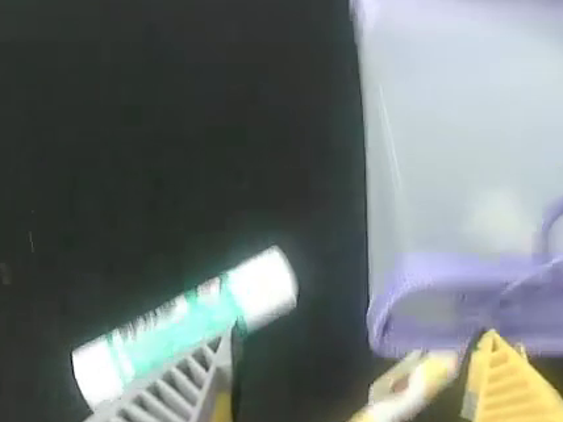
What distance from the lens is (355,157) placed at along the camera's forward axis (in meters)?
0.29

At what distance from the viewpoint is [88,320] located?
0.25m

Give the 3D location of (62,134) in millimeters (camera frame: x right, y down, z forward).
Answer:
(-115, -40, 320)

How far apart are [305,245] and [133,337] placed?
8.1cm

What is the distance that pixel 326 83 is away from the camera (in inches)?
12.71

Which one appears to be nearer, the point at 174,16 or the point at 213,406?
the point at 213,406

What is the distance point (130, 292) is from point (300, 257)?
74 mm

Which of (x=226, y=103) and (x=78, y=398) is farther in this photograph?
(x=226, y=103)

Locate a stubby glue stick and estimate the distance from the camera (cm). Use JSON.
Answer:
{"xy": [186, 324], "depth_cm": 23.3}

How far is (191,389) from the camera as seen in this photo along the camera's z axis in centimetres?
10.8

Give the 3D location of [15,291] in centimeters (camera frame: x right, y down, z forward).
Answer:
(-11.6, 3.5, 26.3)

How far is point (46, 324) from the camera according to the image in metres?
0.25

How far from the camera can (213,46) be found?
0.35 m

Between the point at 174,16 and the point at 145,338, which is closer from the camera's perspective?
the point at 145,338

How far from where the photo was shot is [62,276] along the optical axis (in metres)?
0.27

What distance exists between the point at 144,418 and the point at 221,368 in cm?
2.2

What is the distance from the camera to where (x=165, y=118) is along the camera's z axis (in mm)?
319

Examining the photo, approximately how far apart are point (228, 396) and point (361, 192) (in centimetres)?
17.1
